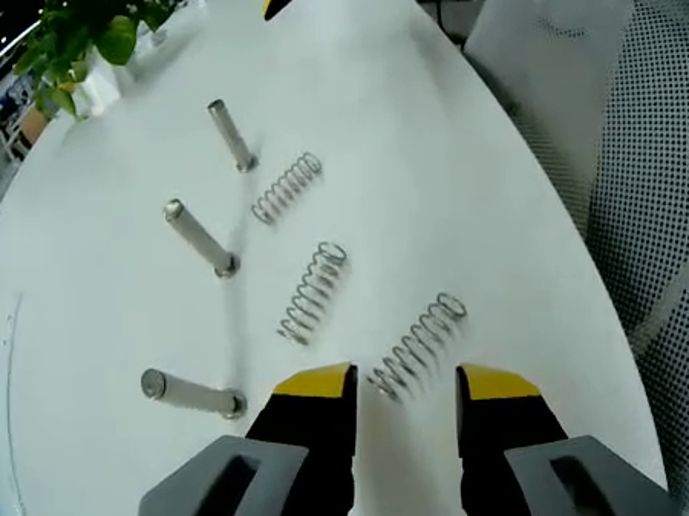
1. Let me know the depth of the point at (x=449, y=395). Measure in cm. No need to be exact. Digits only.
13
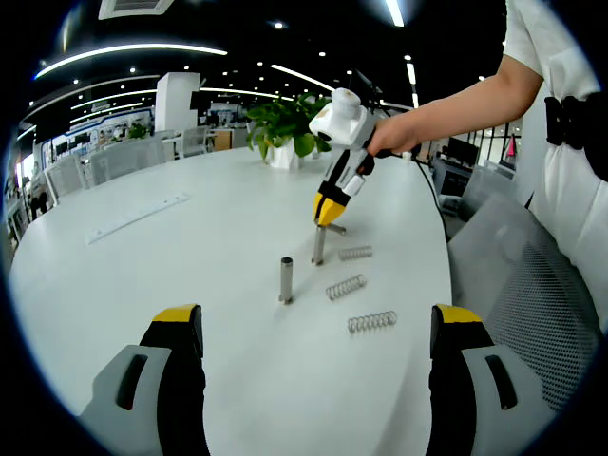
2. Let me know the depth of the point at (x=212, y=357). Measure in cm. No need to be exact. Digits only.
14
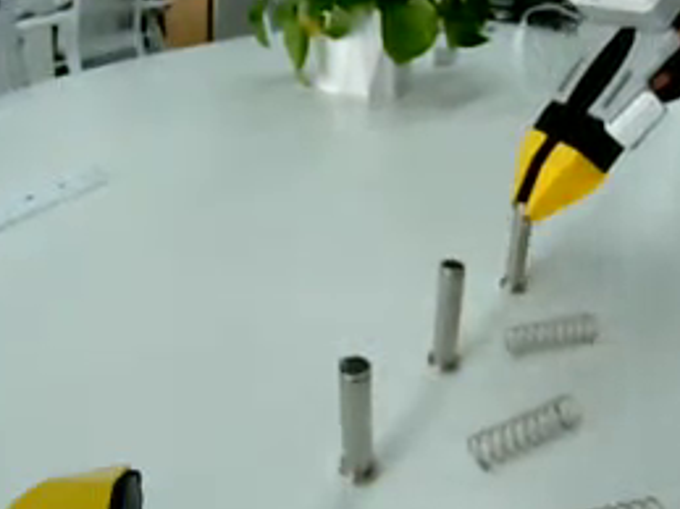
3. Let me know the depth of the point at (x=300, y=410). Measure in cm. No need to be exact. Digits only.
25
